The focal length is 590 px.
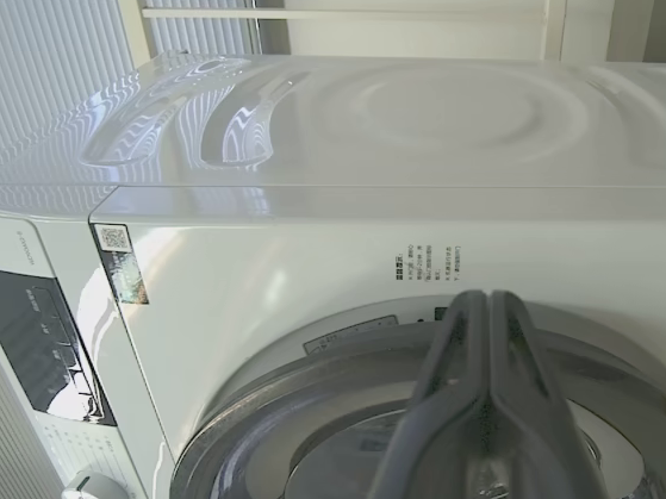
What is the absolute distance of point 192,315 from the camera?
441 mm

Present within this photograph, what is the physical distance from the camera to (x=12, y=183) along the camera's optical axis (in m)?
0.461

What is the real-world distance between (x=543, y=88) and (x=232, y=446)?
426 millimetres

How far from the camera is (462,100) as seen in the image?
541 millimetres

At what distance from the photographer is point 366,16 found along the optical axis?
3.448ft

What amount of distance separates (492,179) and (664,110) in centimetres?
22.4

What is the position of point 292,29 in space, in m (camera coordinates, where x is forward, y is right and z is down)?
(1.110, -0.075, -0.414)

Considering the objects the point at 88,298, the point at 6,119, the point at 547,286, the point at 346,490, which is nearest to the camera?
the point at 547,286

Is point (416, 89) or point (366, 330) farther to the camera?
point (416, 89)

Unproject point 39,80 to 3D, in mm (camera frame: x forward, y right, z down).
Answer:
(1258, -562, -334)

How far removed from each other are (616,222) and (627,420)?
0.145m

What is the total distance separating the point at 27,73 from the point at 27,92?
0.040 metres

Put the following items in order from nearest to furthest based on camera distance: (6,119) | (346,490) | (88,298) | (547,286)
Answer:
(547,286) < (88,298) < (346,490) < (6,119)

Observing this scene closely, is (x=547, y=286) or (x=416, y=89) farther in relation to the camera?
(x=416, y=89)

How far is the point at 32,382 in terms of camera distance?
1.728ft

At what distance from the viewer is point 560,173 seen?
0.410 meters

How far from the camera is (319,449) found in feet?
1.575

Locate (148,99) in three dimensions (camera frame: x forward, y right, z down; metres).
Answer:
(0.587, -0.169, -0.142)

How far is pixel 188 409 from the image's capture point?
0.489 meters

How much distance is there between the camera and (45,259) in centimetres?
44.0

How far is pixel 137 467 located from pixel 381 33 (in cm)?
83.4

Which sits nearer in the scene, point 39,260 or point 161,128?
point 39,260

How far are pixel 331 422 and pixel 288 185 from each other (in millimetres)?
178
